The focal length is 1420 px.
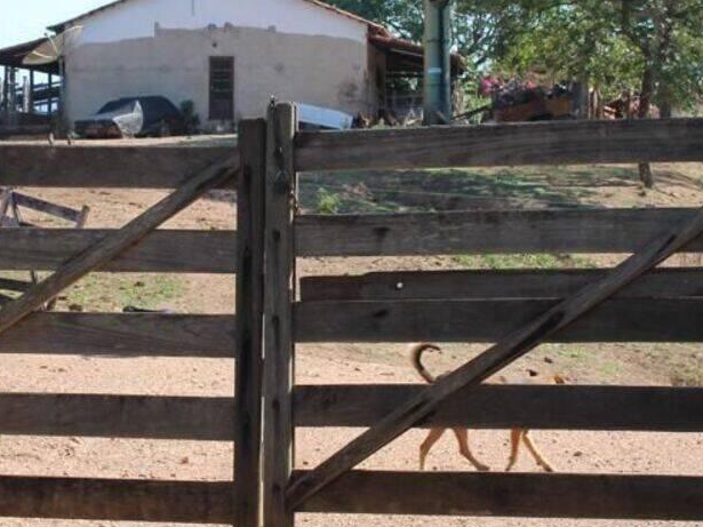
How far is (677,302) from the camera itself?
554 cm

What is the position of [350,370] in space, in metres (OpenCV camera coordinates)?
(-0.01, 0.96, 12.87)

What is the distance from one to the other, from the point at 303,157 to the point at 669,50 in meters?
21.7

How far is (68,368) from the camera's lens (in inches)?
484

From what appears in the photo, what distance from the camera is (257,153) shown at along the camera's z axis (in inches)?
226

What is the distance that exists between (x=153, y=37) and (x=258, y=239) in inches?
1351

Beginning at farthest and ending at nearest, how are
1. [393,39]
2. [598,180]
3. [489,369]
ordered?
1. [393,39]
2. [598,180]
3. [489,369]

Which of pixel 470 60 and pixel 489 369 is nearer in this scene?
pixel 489 369

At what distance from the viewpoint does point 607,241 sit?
5530 millimetres

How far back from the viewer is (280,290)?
5.74 metres

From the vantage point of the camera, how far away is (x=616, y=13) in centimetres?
2666

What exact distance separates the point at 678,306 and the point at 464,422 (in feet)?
3.14

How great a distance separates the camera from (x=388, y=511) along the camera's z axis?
19.1 ft

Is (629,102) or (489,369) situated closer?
(489,369)

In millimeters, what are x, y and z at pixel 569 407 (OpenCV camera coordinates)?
(857, 564, 5663)

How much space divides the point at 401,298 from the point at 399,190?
17664 mm

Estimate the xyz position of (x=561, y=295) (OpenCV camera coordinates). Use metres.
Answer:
(0.83, 0.12, 5.64)

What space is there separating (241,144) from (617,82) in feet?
82.2

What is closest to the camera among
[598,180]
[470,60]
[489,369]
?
[489,369]

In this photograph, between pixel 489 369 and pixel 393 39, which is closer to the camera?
pixel 489 369

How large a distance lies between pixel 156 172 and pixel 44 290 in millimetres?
664

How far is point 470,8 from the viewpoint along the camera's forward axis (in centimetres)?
2938

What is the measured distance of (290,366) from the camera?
5.80 meters
